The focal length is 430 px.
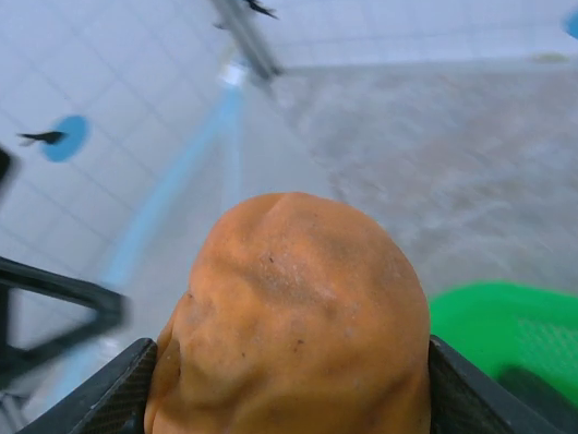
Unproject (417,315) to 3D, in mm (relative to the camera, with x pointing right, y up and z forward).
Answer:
(26, -20, 89)

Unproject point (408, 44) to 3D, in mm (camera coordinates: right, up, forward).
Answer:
(184, 267, 652)

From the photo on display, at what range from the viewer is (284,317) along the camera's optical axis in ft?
0.27

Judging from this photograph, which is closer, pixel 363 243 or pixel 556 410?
pixel 363 243

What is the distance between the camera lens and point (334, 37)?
72.3 cm

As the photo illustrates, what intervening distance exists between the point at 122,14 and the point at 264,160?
12.63 inches

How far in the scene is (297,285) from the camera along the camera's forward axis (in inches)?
3.39

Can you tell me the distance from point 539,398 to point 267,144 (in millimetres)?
519

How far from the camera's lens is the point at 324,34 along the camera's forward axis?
0.73 m

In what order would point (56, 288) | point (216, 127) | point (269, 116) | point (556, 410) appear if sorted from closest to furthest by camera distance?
point (56, 288)
point (556, 410)
point (269, 116)
point (216, 127)

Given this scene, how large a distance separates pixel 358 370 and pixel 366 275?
0.02 m

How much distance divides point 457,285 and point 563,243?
0.327ft

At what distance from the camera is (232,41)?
81.6 cm

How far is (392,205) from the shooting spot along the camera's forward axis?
512 millimetres

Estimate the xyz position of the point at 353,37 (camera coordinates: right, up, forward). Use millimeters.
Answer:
(107, 298, 701)

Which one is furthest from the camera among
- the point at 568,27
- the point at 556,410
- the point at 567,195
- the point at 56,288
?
the point at 568,27

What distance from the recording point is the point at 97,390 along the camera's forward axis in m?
0.07

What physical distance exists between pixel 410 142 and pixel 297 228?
1.631 ft

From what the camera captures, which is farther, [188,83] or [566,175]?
[188,83]

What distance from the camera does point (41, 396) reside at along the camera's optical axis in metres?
0.61

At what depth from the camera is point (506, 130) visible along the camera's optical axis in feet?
1.62

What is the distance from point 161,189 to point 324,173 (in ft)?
1.08

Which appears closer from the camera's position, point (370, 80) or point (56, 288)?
point (56, 288)
